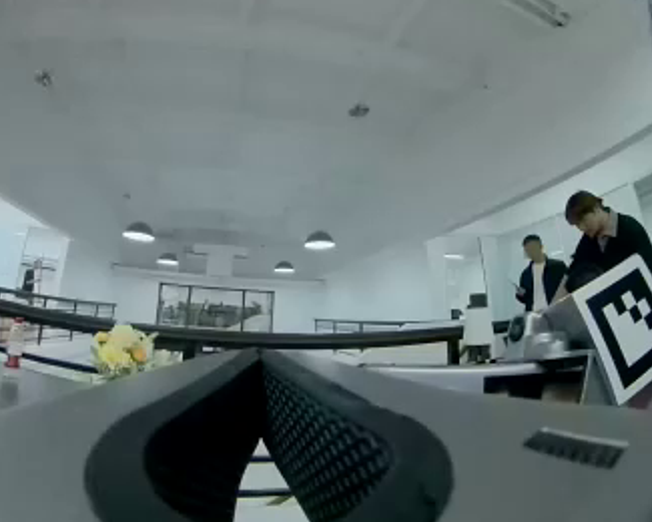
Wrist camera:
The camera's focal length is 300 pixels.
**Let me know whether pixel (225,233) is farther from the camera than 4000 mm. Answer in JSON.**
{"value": true}

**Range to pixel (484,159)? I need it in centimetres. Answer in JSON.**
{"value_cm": 344.9}

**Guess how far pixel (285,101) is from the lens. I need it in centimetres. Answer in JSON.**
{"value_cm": 336.1}

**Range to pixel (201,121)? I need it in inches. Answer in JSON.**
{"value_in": 140.7}

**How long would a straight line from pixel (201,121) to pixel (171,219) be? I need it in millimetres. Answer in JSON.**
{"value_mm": 3427}

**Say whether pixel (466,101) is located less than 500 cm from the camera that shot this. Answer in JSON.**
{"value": true}

